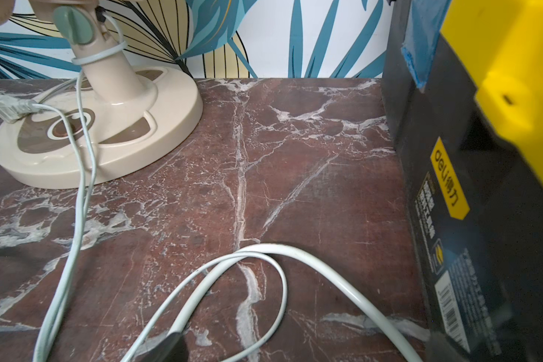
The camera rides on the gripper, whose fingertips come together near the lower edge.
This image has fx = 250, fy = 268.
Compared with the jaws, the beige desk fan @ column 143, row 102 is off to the left.
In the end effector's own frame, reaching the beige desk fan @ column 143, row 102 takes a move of 19.3 cm to the left, 5.5 cm up and 24.6 cm forward.
